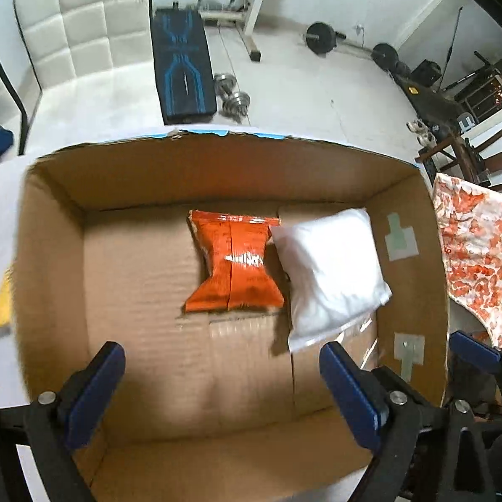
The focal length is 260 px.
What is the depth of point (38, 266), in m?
0.149
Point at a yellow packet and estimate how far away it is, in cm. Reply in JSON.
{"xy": [1, 303], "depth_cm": 18.1}
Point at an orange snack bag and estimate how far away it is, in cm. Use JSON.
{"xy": [232, 268], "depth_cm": 20.9}
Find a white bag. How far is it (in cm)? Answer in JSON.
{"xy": [327, 275], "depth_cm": 20.3}
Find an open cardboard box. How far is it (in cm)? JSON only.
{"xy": [51, 279], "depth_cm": 16.6}
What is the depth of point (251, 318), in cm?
24.9
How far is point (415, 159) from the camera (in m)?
1.308
